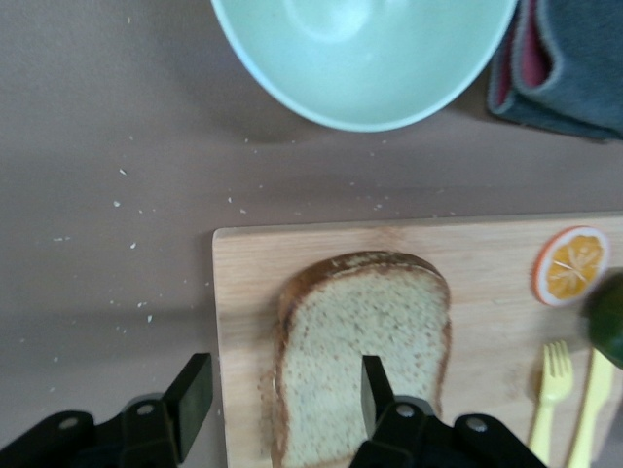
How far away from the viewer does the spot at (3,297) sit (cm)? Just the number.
19.4
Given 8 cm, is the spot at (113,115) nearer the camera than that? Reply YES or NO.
NO
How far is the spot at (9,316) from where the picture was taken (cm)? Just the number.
19.8
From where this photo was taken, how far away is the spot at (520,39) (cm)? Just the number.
18.8
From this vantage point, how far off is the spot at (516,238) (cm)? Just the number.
23.8
